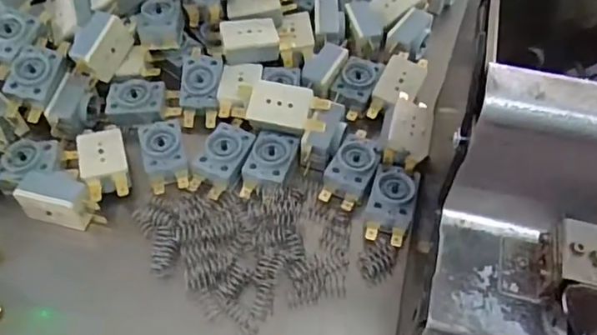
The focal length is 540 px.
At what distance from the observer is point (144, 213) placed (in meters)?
0.32

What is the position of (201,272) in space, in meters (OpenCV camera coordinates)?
(-0.053, 0.057, 0.298)

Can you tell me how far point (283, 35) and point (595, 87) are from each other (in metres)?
0.24

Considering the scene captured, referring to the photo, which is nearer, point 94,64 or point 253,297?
point 253,297

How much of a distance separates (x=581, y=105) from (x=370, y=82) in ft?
0.62

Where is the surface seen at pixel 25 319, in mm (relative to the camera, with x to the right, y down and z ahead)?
(-147, 82, 291)

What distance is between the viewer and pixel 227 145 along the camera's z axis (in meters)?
0.33

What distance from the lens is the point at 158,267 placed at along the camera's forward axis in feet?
0.98

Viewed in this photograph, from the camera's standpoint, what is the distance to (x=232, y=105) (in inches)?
13.85

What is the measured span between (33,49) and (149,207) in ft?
0.43

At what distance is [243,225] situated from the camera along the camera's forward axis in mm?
316

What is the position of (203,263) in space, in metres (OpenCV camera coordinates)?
(-0.052, 0.053, 0.300)

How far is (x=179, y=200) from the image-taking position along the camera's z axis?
0.33 meters

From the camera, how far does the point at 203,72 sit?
1.186 feet

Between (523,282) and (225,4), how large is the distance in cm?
27.7

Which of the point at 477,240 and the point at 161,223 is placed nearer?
the point at 477,240

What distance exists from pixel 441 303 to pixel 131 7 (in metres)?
0.29

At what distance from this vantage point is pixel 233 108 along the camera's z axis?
0.35 meters

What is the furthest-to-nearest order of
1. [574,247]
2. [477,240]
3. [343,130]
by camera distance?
1. [343,130]
2. [477,240]
3. [574,247]

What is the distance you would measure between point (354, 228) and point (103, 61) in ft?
0.64

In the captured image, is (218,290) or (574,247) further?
(218,290)

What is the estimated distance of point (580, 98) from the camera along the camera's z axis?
0.620 feet

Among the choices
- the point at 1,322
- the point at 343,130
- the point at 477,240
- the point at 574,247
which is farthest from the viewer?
the point at 343,130
